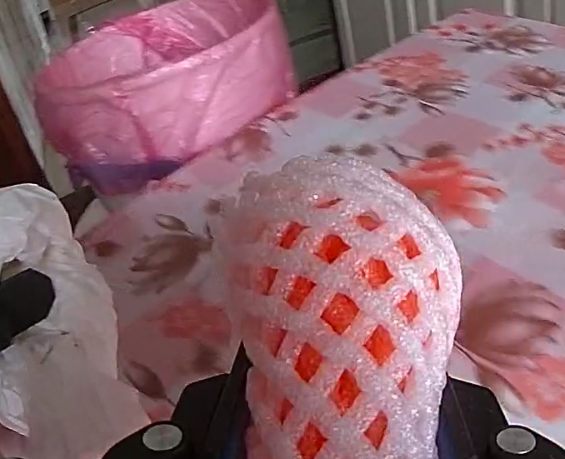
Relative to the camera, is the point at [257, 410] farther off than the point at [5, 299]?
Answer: No
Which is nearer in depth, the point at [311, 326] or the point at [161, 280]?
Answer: The point at [311, 326]
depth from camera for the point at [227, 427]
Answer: 0.087 metres
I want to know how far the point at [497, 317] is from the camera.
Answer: 0.218 metres
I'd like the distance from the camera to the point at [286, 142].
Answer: 0.378 metres
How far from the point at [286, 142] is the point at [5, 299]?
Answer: 0.267 metres
